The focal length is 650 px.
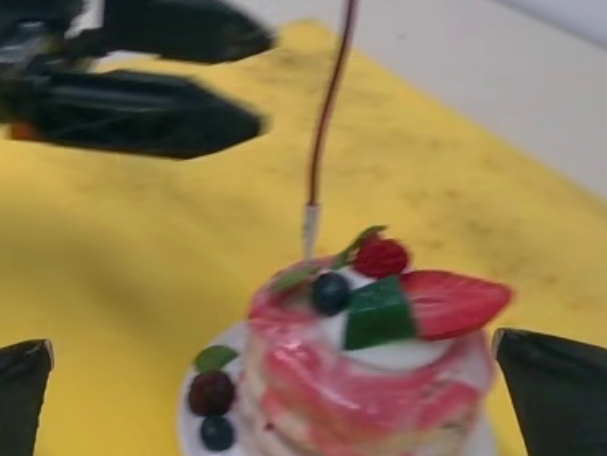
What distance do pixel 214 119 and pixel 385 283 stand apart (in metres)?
0.079

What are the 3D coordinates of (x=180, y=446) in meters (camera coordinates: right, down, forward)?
(-0.047, 0.083, 0.234)

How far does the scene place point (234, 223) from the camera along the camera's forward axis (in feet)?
1.195

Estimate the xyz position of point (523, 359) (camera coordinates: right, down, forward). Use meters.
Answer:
(0.033, 0.020, 0.099)

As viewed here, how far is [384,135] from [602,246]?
158 millimetres

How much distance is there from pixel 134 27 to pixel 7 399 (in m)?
0.230

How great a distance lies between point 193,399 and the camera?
0.244 meters

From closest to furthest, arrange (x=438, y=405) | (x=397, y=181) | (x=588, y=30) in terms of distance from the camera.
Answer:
1. (x=438, y=405)
2. (x=397, y=181)
3. (x=588, y=30)

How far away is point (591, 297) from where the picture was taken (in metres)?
0.358

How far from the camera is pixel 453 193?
0.421 meters

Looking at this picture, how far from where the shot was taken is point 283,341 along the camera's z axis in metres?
0.207

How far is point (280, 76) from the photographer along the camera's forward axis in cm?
52.1

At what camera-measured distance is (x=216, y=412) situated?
9.49 inches

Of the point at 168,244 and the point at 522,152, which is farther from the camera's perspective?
the point at 522,152

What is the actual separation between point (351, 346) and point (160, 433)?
9.7 cm

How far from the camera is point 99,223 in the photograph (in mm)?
347

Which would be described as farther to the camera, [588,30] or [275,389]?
[588,30]

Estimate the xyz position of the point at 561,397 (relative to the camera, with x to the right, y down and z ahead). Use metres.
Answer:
(0.034, 0.023, 0.088)

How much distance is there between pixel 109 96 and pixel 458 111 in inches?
13.83

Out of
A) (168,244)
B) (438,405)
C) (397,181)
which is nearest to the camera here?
(438,405)

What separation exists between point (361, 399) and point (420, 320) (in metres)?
0.030

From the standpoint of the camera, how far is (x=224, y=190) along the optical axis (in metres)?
0.388
